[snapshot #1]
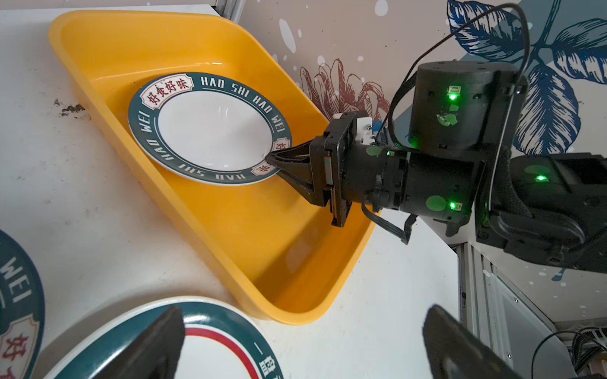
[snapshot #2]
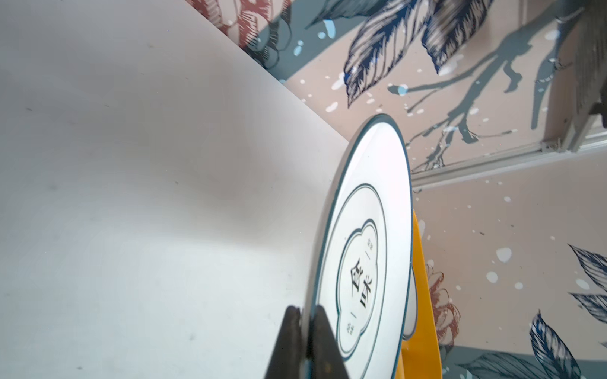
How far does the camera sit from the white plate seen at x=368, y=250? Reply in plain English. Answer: Around 17.4 cm.
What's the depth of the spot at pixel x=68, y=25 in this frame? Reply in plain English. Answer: It's 17.9 cm away.
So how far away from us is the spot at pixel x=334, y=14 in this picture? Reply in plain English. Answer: That's 31.9 cm.
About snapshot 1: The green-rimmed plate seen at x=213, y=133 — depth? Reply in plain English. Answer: That's 31.5 cm.
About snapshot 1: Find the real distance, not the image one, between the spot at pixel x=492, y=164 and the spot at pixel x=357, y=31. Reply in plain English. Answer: I'd say 37.5 cm.
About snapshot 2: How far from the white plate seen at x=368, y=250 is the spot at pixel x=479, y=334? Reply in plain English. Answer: They're about 67.3 cm apart.
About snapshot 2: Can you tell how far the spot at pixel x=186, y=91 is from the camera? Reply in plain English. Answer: It's roughly 25.1 cm from the lens.
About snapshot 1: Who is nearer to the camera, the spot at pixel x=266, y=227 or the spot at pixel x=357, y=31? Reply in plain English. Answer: It's the spot at pixel x=266, y=227.
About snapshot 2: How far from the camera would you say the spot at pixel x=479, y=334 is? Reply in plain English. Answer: Around 63.9 cm.
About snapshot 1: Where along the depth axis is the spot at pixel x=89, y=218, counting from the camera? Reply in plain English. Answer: Estimated at 22.2 cm.
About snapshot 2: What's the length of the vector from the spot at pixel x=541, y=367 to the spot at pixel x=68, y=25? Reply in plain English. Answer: I get 91.7 cm.
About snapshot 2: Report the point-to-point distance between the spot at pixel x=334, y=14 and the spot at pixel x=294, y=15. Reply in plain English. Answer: Roughly 5.3 cm.
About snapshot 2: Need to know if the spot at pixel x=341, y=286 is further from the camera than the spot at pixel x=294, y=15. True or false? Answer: false
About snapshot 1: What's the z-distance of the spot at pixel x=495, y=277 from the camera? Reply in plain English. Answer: Depth: 55.7 cm.
